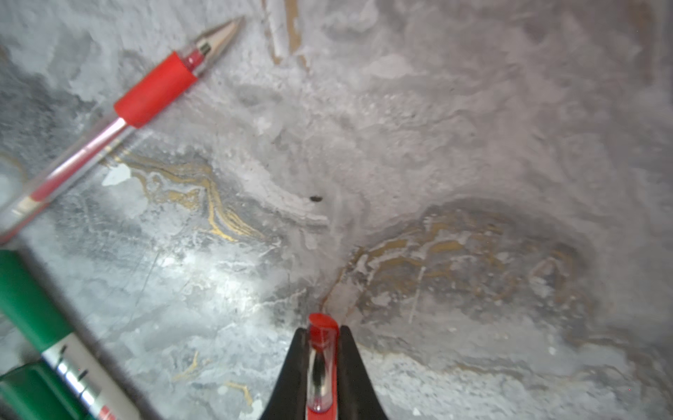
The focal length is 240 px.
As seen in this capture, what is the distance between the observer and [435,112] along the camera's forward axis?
93 millimetres

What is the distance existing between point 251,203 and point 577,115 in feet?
0.445

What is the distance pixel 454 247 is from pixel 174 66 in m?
0.126

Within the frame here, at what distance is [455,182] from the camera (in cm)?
9.7

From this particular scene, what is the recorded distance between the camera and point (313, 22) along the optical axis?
0.287 ft

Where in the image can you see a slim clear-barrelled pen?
(320, 366)

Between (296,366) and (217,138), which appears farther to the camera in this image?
(217,138)

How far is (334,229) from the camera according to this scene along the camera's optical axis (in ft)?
0.325

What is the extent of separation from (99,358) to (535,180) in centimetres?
20.3

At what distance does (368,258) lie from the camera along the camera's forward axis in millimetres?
101

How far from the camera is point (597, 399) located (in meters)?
0.113

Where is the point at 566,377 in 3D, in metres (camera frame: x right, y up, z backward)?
(0.115, -0.075, -0.111)

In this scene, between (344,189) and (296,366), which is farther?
(344,189)

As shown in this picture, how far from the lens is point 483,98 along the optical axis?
0.092 meters

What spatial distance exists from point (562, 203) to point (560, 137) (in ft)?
0.084

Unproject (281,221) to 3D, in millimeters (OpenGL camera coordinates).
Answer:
(-17, -6, -98)

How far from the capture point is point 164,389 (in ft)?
0.354

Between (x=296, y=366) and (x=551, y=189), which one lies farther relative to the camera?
(x=551, y=189)
